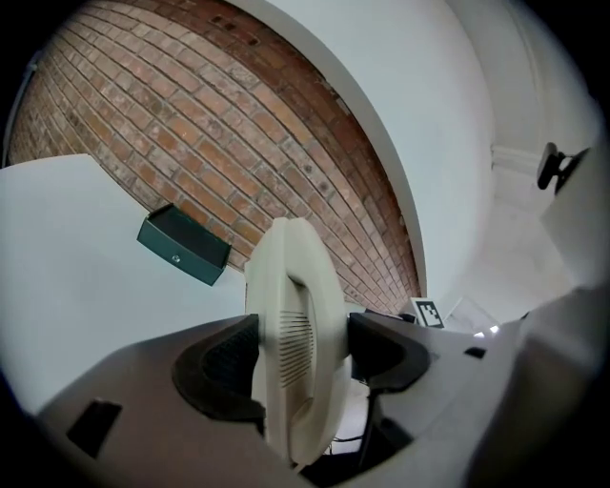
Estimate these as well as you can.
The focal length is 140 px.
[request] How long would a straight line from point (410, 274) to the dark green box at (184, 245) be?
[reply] 1401 mm
